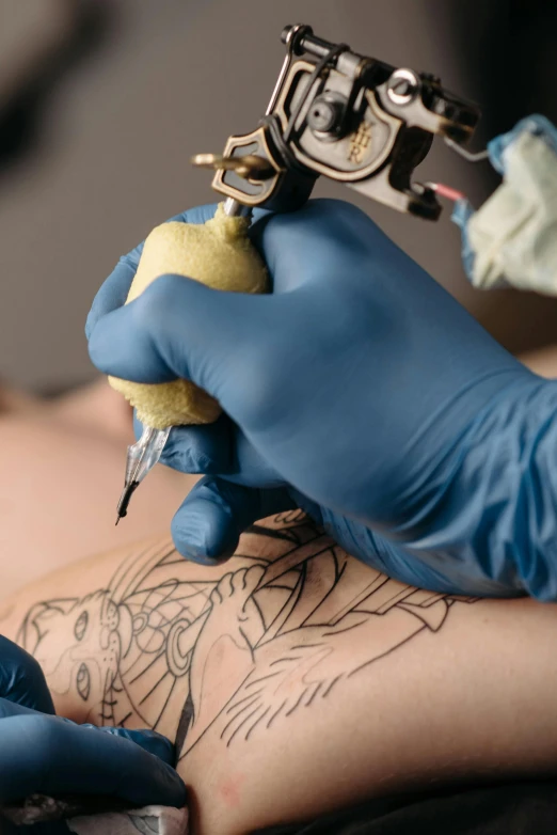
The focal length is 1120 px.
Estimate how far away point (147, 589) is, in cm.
48.5
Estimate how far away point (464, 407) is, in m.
0.352
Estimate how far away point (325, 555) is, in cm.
44.4
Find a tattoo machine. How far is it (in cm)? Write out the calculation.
Position in the image: (286, 170)
Opposite edges: (120, 516), (393, 67)
Size in the image = √((393 − 120)² + (516 − 67)²) = 525 px
Actual size ≈ 16.5 cm
Distance from the camera = focal length × actual size / size in the image = 1120 × 16.5 / 525 = 35.2 cm
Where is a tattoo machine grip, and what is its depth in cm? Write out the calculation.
Position in the image: (205, 266)
Opposite edges: (158, 428), (220, 204)
Size in the image = √((220 − 158)² + (428 − 204)²) = 232 px
Actual size ≈ 7.9 cm
Distance from the camera = focal length × actual size / size in the image = 1120 × 7.9 / 232 = 38.1 cm
